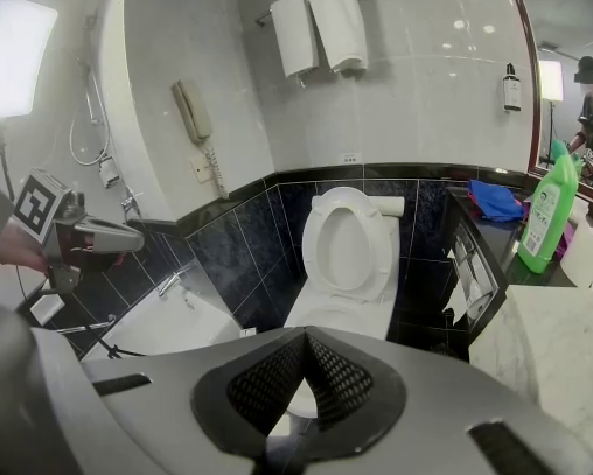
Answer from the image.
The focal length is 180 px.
Question: What is the distance between the camera and pixel (x=221, y=232) (metres)? Round it.
Answer: 0.67 m.

Question: What is the distance between the camera and pixel (x=251, y=84) (metres)? Round it.
Answer: 0.67 m.

Question: What is the distance between the camera and pixel (x=141, y=214) (metres)? Round it.
Answer: 0.69 m.

Question: What is the distance between the camera and pixel (x=412, y=106) (metres)? Round it.
Answer: 0.48 m.

Question: What is the distance between the camera and pixel (x=384, y=190) (metres)? Round it.
Answer: 0.70 m.

Question: What is the distance between the camera and pixel (x=208, y=104) (metres)? Round it.
Answer: 0.52 m.

Question: Not the pixel distance, the real one: how far is pixel (x=251, y=84) from pixel (x=375, y=276) (metres)? Round it.
Answer: 1.01 m.

Question: Tell me the distance between the camera and pixel (x=375, y=276). Give it in metres. Round it.
Answer: 0.60 m.

